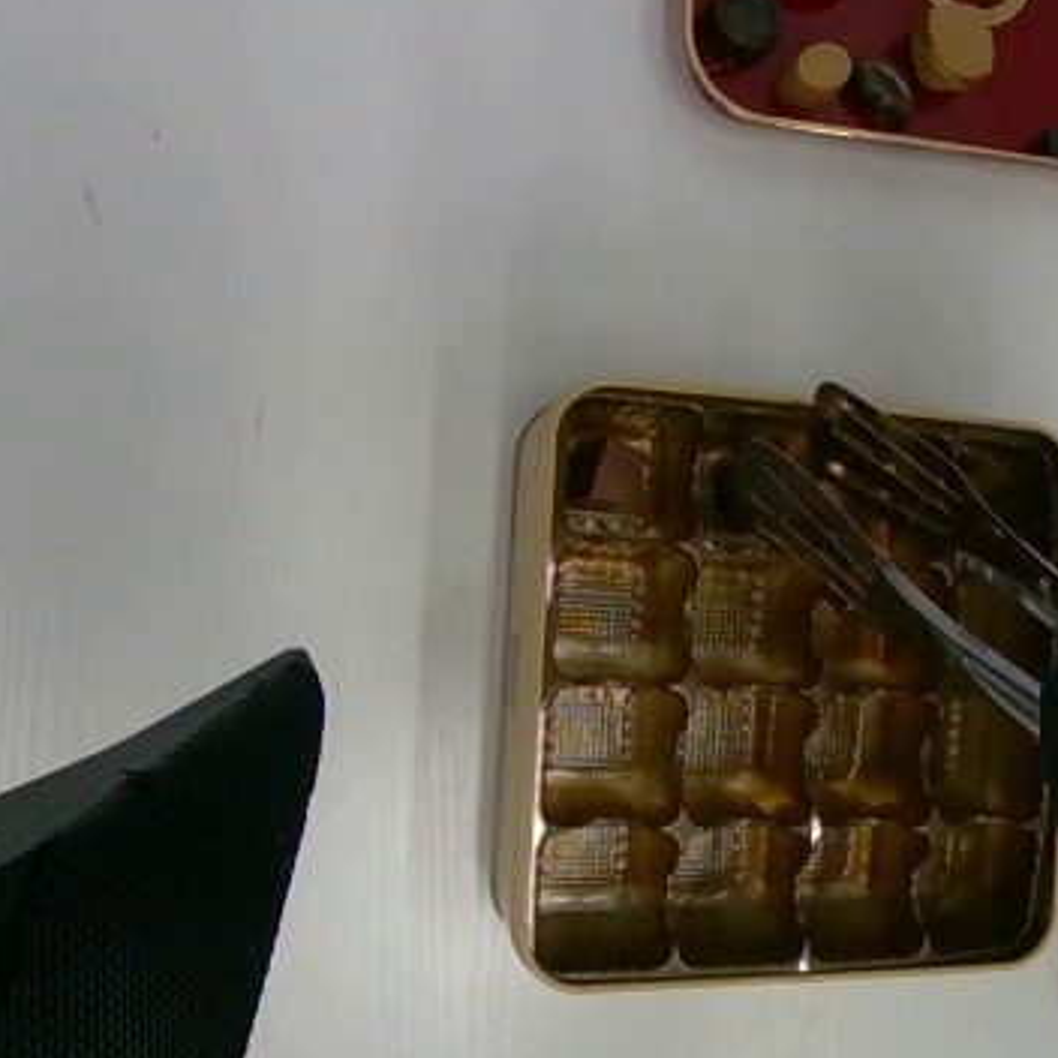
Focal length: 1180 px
Prompt: Locate a gold box with one point.
Response: (530, 722)

Prompt: will need to grip the chocolate located at (945, 43), how wide is it
Answer in mm.
Response: 30 mm.

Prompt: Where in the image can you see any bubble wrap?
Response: Not visible.

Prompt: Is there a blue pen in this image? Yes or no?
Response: No.

